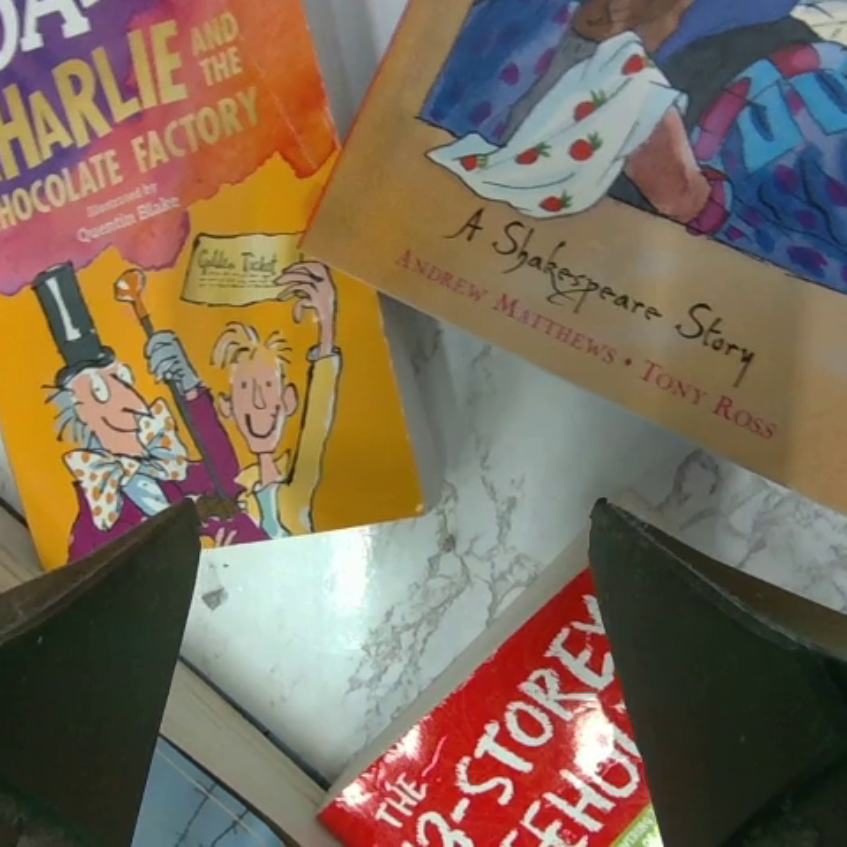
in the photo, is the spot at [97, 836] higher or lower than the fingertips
lower
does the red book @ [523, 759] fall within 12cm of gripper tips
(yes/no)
yes
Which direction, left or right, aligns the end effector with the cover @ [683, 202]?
right
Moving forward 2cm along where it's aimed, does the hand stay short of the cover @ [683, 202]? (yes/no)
yes
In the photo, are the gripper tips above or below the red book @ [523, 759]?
above
